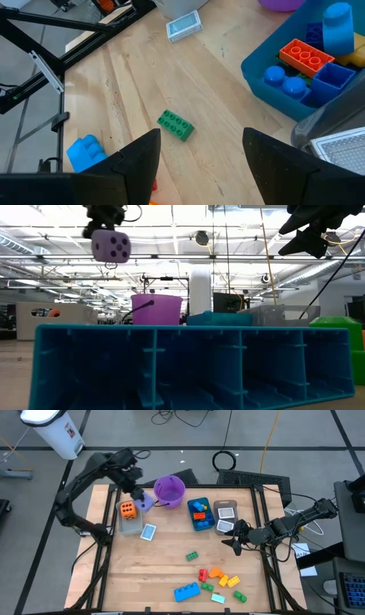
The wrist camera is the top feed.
Query: So how far away from us is the green brick at [175, 125] in this picture (centimetres)? Tell me briefly.
Result: The depth is 32.4 cm.
Query: I need the width of the green brick at [175, 125]. I need it in centimetres. Tell me briefly.
Result: 3.3 cm or so.
Query: Judging from the image, how far is the teal bin at [258, 67] from the green brick at [175, 125] (centimetres)? Tell me briefly.
Result: About 16.9 cm, straight-line.
